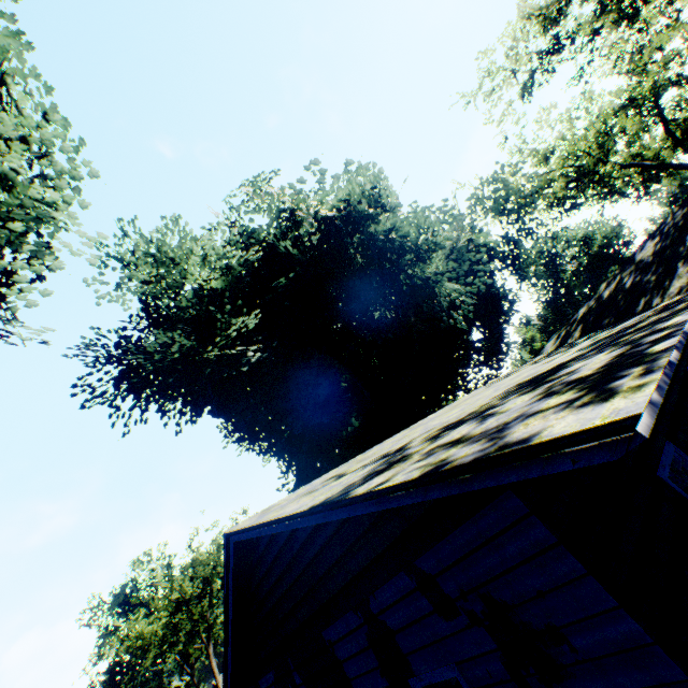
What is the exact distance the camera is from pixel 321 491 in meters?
5.04

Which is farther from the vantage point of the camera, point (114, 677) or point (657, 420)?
point (114, 677)

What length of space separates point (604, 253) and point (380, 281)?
81415 millimetres

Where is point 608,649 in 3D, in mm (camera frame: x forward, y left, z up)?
(2463, -1897, -2190)

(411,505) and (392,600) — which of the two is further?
(392,600)

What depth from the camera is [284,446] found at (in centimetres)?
2494

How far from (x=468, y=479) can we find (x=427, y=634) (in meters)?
2.61

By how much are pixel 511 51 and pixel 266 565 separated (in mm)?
25997

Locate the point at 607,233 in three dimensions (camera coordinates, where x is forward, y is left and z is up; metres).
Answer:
(79.12, -60.70, 25.34)

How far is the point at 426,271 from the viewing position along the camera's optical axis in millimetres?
18031

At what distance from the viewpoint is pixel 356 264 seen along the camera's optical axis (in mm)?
19359

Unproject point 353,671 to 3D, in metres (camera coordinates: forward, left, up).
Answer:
(5.08, -0.13, -4.84)

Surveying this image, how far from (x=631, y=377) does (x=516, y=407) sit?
136 centimetres

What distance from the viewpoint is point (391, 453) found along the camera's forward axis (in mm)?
5543

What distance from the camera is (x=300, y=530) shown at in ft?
18.0

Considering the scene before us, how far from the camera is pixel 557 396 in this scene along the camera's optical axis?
123 inches

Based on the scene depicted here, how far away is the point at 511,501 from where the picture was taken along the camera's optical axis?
2809 millimetres

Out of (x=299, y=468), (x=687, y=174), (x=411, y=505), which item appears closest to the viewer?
(x=411, y=505)

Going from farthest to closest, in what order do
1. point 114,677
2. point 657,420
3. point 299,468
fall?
point 114,677 > point 299,468 > point 657,420

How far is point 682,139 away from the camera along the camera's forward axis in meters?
24.5

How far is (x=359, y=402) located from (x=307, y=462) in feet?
22.3

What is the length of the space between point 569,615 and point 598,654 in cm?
27

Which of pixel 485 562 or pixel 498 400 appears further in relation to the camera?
pixel 498 400
